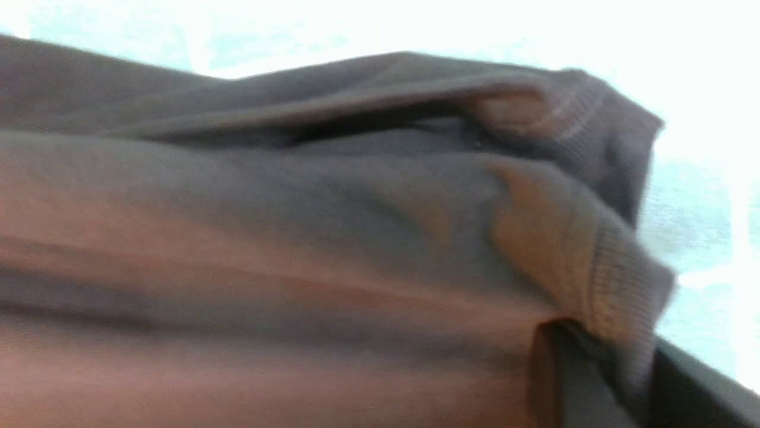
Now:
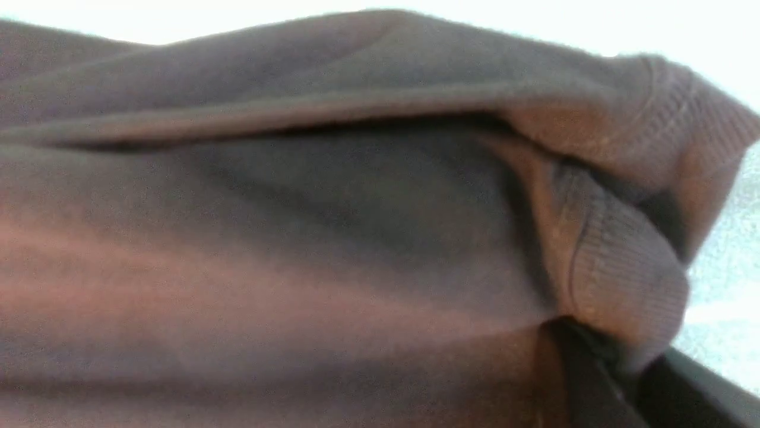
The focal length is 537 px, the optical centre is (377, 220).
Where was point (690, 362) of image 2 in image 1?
on the gripper
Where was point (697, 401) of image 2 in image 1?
on the gripper
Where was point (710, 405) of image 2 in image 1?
on the gripper
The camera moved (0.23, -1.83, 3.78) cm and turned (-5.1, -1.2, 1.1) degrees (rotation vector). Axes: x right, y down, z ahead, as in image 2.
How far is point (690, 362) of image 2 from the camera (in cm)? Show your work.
In image 1: it moves with the camera, so can't triangulate
Depth ≈ 10.1 cm
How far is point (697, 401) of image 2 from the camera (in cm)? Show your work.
In image 1: it moves with the camera, so can't triangulate
Depth ≈ 9.0 cm
